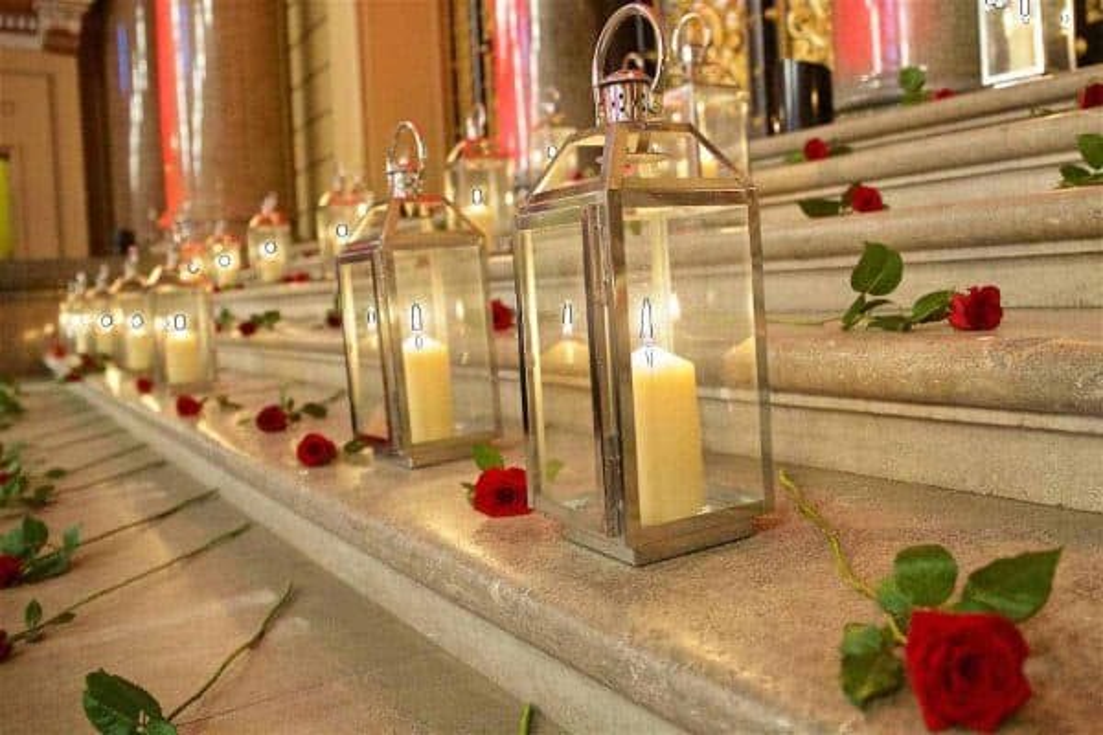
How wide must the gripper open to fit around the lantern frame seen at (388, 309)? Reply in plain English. 0.16 meters wide.
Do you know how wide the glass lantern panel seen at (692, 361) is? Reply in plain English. I'd estimate 0.11 meters.
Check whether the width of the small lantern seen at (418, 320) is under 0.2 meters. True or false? True.
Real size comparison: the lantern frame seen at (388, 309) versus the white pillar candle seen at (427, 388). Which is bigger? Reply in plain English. It's the lantern frame.
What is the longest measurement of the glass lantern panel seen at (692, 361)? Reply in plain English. 0.27 meters.
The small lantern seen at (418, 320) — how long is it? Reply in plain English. About 0.39 meters, I think.
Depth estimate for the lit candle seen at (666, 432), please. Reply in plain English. It's 1.32 meters away.
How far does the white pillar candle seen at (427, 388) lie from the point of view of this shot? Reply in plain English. I'd estimate 1.77 meters.
